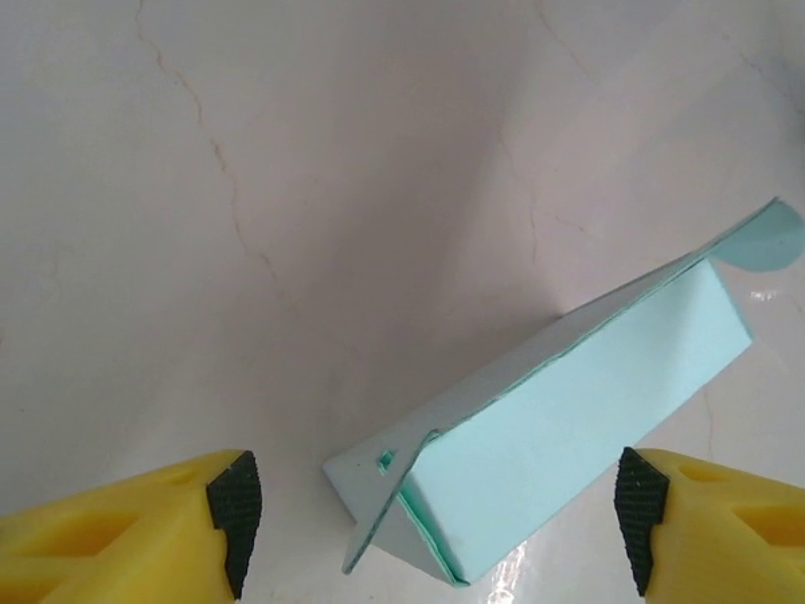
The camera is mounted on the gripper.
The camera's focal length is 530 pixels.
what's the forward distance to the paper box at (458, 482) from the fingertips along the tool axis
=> Still 3.9 cm.
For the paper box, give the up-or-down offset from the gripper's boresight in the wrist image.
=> 4.3 cm down in the tool frame.
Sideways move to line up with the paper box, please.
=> 0.6 cm to the right, more or less.
